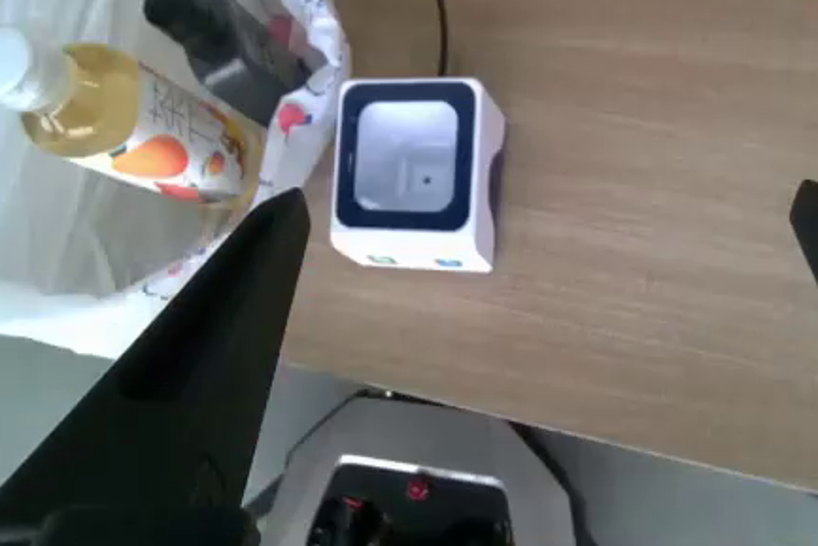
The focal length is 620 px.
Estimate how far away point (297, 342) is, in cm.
42.8
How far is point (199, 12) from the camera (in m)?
0.368
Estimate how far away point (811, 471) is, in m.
0.363
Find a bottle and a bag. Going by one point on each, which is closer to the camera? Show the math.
Bottle: pixel (112, 118), depth ~ 34.7 cm
Bag: pixel (50, 255), depth ~ 44.4 cm
Depths: 34.7 < 44.4
Answer: bottle
